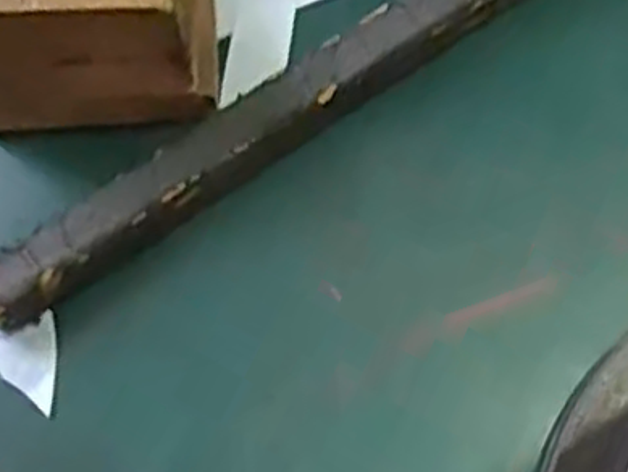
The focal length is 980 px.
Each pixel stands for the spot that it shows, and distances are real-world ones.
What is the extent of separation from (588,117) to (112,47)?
16.4cm

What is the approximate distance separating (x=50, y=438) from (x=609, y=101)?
0.222m

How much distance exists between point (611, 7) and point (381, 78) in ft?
0.304

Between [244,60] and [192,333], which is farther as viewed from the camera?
[244,60]

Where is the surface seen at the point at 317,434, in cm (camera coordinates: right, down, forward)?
(0.1, 6.4, 31.4)

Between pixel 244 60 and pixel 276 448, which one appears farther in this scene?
pixel 244 60

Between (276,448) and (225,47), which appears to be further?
(225,47)

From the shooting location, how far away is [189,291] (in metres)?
0.332

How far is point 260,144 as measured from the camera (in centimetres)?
33.4

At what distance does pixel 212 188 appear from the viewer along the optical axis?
0.332m

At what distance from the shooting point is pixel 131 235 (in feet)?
1.078

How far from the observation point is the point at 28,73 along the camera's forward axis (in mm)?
337

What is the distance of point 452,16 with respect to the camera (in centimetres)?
35.0

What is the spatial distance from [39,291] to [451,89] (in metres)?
0.157

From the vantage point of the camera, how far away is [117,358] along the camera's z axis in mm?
324

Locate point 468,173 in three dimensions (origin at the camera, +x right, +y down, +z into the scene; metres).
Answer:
(0.054, -0.022, 0.342)

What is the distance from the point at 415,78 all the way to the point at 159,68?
9.0 cm

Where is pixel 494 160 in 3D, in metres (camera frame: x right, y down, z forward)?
(0.063, -0.026, 0.343)

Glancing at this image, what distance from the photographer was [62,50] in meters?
0.327

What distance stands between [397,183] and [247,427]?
0.097m

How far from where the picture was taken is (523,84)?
0.352 meters
